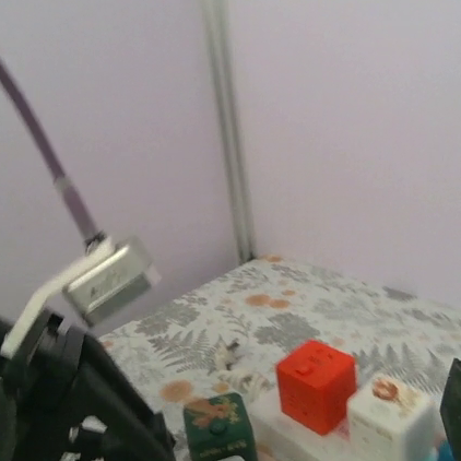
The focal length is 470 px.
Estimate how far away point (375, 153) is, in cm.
69.5
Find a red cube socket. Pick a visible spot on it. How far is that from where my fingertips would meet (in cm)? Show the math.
Where the fingertips would meet: pixel (237, 401), depth ≈ 9.5 cm
Red cube socket: pixel (317, 380), depth ≈ 43.9 cm
Ahead = object depth − fingertip depth = 43.9 − 9.5 = 34.4 cm
Right of the fingertips ≈ 8.2 cm
Down from the fingertips ≈ 10.3 cm
Straight-line distance = √(ahead² + right² + down²) = √(34.4² + 8.2² + 10.3²) = 36.8 cm
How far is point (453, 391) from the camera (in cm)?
9.5
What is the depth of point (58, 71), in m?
0.678
